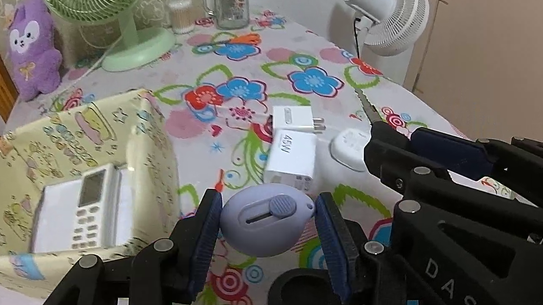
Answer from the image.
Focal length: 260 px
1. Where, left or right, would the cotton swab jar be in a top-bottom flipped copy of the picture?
left
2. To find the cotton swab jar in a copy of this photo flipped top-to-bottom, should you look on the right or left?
left
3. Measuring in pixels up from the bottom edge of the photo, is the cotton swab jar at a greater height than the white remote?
yes
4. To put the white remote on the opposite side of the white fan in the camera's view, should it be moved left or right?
right
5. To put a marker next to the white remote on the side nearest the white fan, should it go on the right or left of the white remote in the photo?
right
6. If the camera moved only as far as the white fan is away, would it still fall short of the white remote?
no
